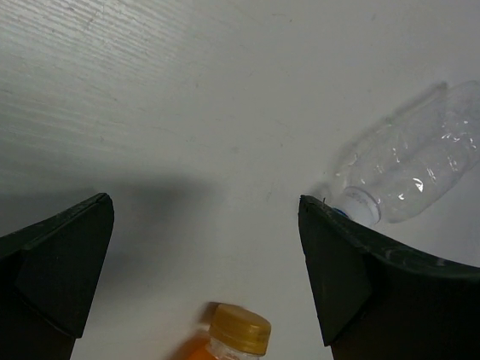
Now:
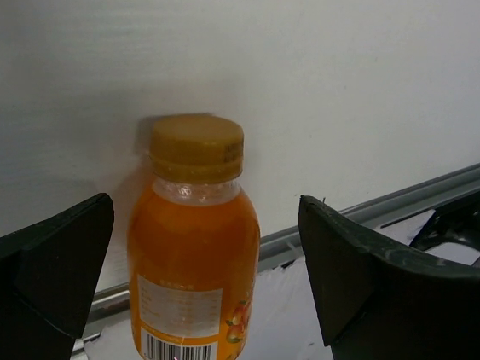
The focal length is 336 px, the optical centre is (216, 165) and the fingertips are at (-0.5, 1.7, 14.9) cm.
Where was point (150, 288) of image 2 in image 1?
out of view
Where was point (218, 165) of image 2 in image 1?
[253, 342]
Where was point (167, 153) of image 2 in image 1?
[224, 323]
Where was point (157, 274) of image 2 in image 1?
out of view
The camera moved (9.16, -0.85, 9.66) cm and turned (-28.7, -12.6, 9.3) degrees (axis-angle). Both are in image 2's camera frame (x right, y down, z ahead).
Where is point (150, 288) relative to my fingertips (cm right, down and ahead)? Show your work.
Match in image 1: out of view, so can't triangulate
Estimated depth: about 14.3 cm
Right of the camera = (x - centre x) * depth / focal length = (150 - 216) * 14.3 / 336 = -2.8 cm
Down from the camera = (y - centre y) * depth / focal length = (288 - 165) * 14.3 / 336 = 5.2 cm
From the fingertips = (right, down, depth) - fingertips = (-2.8, 5.2, 14.3) - (-0.5, 1.7, 14.9) = (-2.3, 3.5, -0.6) cm
Is that point where the fingertips would close? maybe
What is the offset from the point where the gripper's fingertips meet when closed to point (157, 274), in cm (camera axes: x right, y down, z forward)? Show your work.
Match in image 1: out of view, so can't triangulate
Estimated depth: about 13.8 cm
Right of the camera = (x - centre x) * depth / focal length = (157 - 216) * 13.8 / 336 = -2.4 cm
Down from the camera = (y - centre y) * depth / focal length = (274 - 165) * 13.8 / 336 = 4.5 cm
From the fingertips = (right, down, depth) - fingertips = (-2.4, 4.5, 13.8) - (-0.5, 1.7, 14.9) = (-1.9, 2.8, -1.1) cm
Is that point where the fingertips would close? maybe
